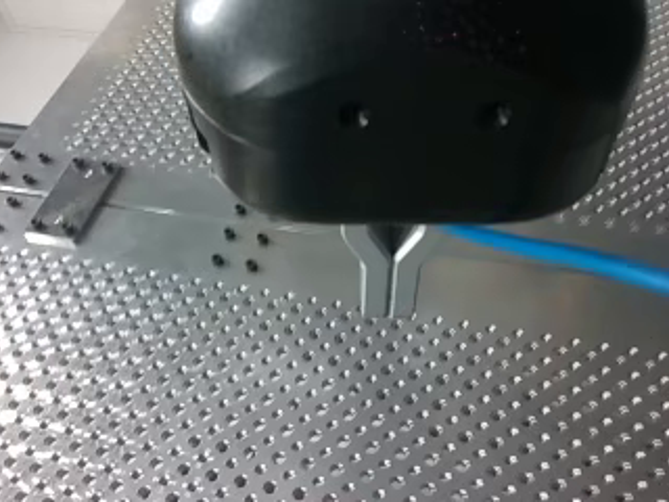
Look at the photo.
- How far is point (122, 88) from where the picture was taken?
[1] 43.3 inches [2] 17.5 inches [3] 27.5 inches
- [3]
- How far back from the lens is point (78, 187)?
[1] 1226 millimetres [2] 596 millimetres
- [2]
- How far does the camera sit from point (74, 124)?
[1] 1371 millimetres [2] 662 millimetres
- [2]
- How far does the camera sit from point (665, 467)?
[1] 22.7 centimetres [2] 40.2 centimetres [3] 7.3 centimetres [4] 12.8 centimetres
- [2]
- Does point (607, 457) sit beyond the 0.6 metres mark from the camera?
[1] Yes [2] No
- [2]
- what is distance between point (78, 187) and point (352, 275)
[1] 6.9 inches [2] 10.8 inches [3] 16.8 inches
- [2]
